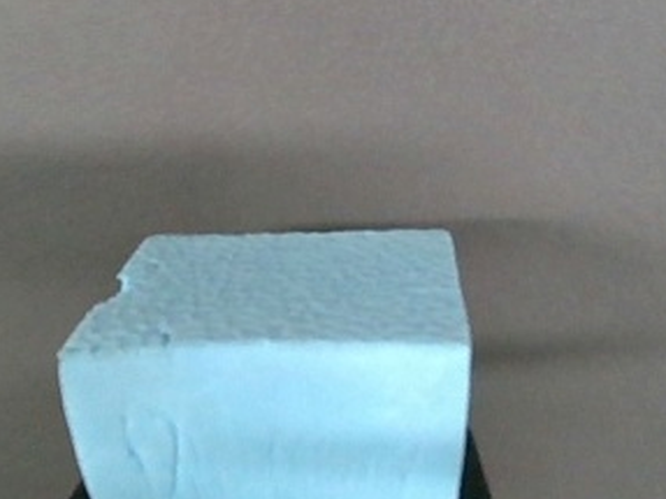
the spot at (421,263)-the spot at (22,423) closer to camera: spot at (421,263)
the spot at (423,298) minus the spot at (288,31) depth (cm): -5.3
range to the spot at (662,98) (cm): 19.0
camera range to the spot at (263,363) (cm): 12.3
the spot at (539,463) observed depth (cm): 21.7
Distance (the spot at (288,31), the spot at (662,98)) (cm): 8.1
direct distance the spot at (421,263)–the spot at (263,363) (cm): 3.9
